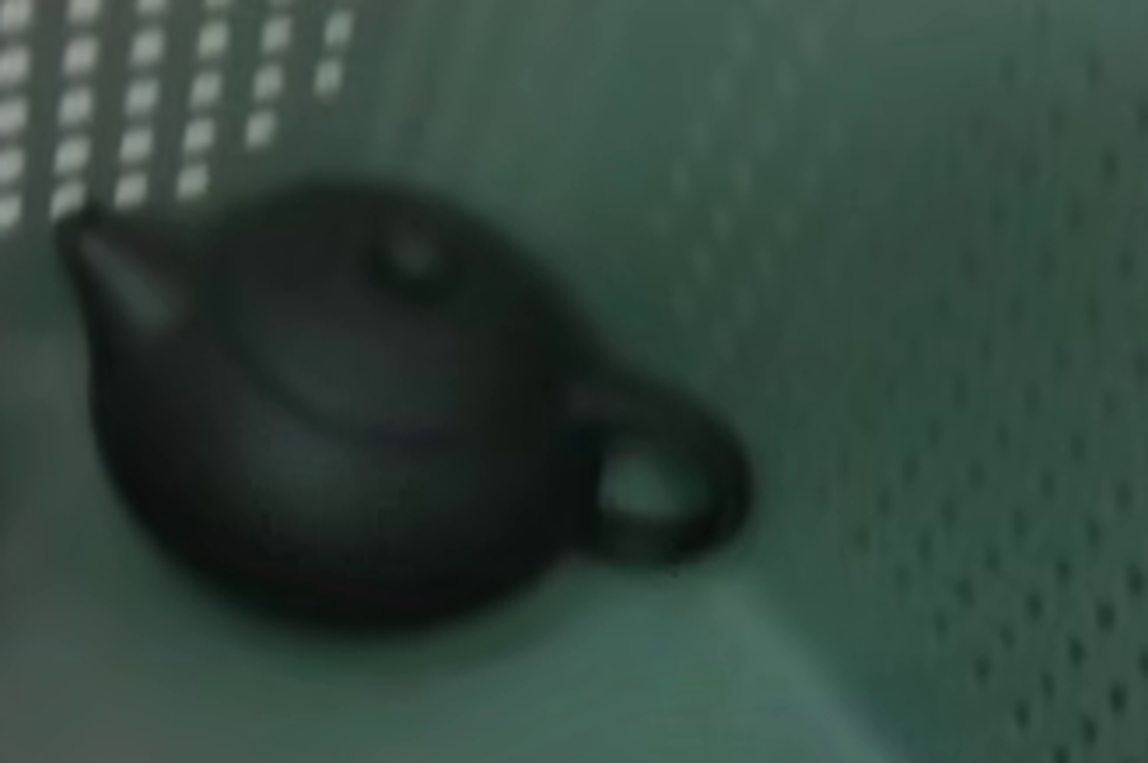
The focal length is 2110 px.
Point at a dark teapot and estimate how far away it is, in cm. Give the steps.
Position in the image: (355, 411)
Edge pixels: (101, 435), (626, 372)
Size in the image = sqrt((626 - 101)^2 + (435 - 372)^2) = 529 px
Physical size: about 8.5 cm
Depth = focal length * physical size / size in the image = 2110 * 8.5 / 529 = 33.9 cm
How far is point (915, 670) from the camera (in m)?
0.369
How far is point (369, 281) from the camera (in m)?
0.332
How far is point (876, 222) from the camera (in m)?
0.334
